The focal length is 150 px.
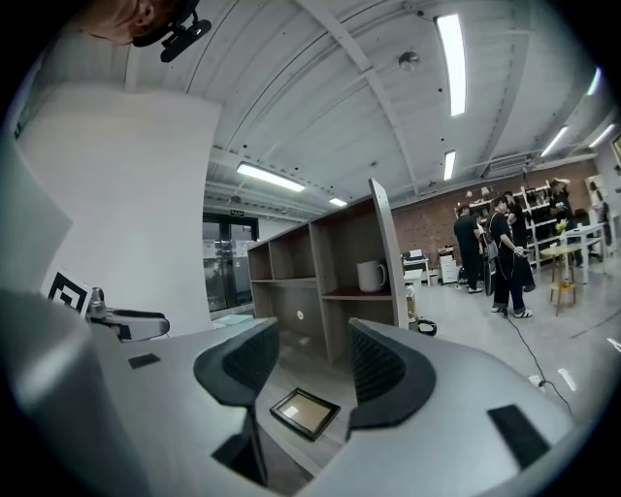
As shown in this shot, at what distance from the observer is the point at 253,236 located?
12.951ft

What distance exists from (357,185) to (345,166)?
91.4cm

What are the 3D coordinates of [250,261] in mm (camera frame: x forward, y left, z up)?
(947, 430, -100)

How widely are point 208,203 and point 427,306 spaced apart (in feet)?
16.253

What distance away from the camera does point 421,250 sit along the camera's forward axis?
3553 millimetres

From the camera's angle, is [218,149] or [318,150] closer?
[218,149]

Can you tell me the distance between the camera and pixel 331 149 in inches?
83.49

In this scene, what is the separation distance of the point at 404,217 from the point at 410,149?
90.15 inches

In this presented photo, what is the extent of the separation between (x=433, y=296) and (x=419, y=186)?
9.280ft

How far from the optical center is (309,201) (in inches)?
152.10

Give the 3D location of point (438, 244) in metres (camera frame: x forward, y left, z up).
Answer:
(3.347, -3.436, 0.079)

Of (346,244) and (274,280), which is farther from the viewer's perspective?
(274,280)

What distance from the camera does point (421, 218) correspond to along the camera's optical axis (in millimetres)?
3650

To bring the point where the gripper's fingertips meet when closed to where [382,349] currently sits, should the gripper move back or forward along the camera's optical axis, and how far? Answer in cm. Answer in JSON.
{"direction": "back", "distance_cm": 4.8}

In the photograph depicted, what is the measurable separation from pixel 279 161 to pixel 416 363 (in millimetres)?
2765

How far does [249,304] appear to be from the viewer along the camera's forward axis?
11.494 feet

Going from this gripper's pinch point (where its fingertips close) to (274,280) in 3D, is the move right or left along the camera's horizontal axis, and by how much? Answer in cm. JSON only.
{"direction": "left", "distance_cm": 19.4}

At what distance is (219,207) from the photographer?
3023 millimetres

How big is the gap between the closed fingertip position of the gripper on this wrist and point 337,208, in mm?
393

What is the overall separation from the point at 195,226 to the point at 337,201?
3.183 m

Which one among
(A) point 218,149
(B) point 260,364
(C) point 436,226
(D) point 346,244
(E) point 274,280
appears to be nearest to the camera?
(B) point 260,364

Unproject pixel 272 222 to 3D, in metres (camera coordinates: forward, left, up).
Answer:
(4.437, 1.309, 0.757)

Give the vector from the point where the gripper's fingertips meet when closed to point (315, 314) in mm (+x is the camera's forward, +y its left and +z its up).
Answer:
(598, -16, -288)

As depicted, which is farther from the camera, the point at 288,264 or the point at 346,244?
the point at 288,264

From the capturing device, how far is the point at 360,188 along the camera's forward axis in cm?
356.1

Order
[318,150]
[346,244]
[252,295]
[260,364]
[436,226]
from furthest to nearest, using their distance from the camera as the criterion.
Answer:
[436,226] → [318,150] → [252,295] → [346,244] → [260,364]

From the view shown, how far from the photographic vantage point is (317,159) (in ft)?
7.741
